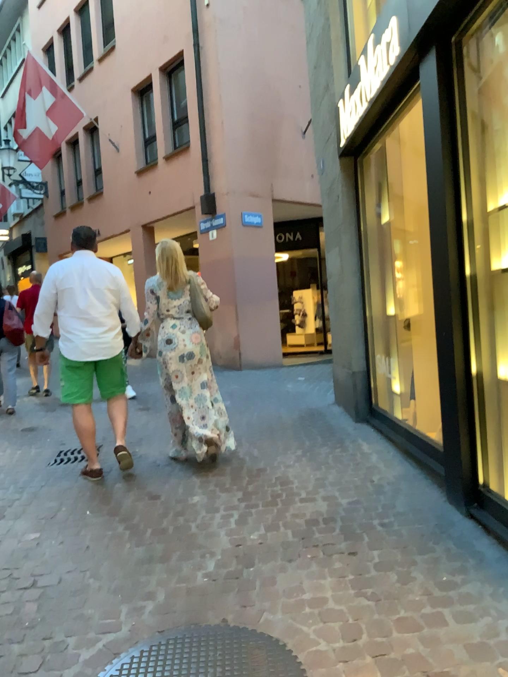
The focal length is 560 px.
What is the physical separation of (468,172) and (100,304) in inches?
96.7

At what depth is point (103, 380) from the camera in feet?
13.3

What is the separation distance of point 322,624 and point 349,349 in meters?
3.04

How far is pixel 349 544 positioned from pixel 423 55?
8.26 ft

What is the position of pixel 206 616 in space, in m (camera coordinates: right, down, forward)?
(-0.19, 1.14, 2.26)

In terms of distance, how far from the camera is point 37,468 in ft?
14.2

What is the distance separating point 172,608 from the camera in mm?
2332

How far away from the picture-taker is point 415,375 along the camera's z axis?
3.67 m

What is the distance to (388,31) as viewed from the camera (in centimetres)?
320

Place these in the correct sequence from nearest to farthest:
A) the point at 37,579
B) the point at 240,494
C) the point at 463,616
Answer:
the point at 463,616
the point at 37,579
the point at 240,494

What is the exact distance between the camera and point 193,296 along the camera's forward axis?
13.8 feet

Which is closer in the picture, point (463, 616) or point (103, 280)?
point (463, 616)

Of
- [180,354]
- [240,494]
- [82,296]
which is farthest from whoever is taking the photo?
[180,354]

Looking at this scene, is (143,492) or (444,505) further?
(143,492)

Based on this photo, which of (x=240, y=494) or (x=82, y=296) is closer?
(x=240, y=494)

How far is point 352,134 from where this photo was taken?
4.32 m

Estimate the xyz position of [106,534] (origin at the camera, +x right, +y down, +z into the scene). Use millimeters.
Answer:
(-804, 1111, 3088)

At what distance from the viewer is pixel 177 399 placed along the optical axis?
412cm

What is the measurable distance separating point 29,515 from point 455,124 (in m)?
3.29

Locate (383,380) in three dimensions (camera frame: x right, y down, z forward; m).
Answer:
(1.07, 0.41, 4.60)

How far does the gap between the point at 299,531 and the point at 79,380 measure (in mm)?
1904

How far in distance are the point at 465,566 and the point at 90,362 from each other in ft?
8.84

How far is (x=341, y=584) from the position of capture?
2385 mm
